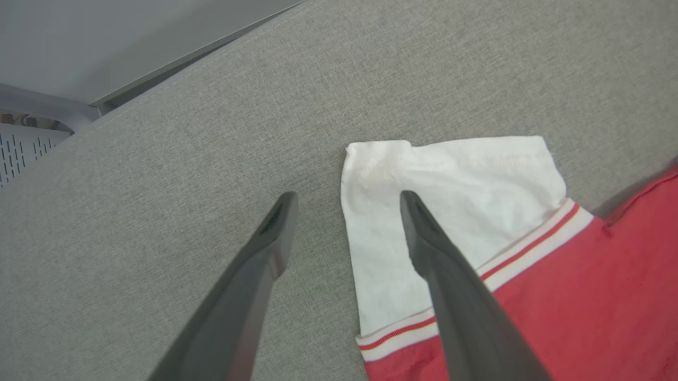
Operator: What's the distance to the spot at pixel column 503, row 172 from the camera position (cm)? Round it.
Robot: Roughly 16cm from the viewpoint.
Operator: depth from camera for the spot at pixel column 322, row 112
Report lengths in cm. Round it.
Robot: Looks like 17cm.
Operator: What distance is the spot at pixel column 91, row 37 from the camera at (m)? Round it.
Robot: The camera is 0.31m from the spot at pixel column 91, row 37.
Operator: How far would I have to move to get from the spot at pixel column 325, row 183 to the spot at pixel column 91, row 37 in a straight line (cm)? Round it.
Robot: Somewhere around 39cm.
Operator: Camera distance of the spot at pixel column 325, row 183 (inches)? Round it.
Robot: Close to 7in.
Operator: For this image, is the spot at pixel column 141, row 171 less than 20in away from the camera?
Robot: Yes
